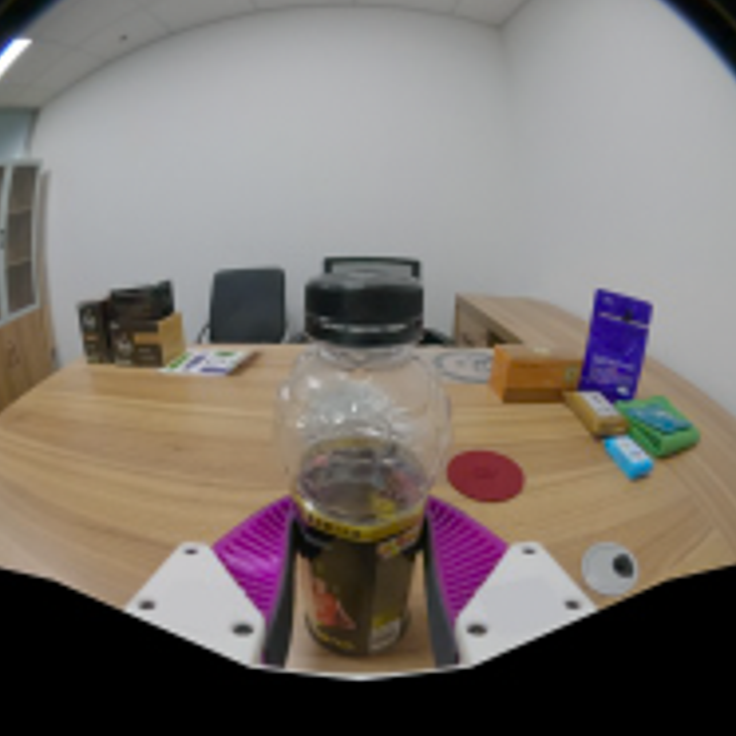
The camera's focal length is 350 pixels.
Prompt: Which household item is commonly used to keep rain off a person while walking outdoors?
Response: An umbrella

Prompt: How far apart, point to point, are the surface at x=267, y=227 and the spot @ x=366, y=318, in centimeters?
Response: 180.3 cm

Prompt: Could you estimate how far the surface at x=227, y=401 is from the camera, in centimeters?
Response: 50.2 cm

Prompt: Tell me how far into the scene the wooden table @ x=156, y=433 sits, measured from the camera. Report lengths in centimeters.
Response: 40.1 cm

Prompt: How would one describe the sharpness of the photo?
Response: The photo is somewhat blurry, and fine details such as small text are difficult to read.

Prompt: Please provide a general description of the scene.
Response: A gripper with purple, ribbed fingers is positioned around a clear container with a black lid and a dark label on a wooden table. Various boxes and packets in several colours are placed towards the left and right sides of the table. Dark chairs stand behind the table, in front of plain white walls.

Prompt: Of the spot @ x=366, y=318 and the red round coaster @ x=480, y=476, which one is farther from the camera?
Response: the red round coaster

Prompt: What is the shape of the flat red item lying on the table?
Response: Round

